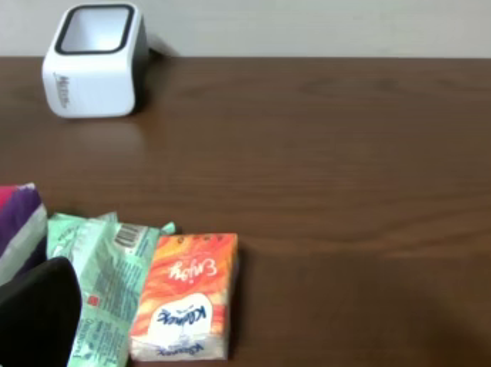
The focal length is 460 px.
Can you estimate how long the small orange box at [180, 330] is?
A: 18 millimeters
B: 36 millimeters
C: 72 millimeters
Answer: C
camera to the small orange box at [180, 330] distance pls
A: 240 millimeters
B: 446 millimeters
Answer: A
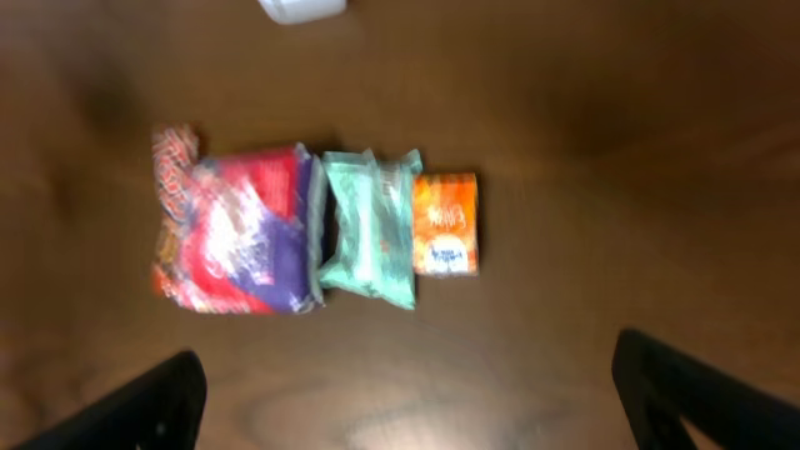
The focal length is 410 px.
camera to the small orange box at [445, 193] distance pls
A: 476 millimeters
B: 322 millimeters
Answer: B
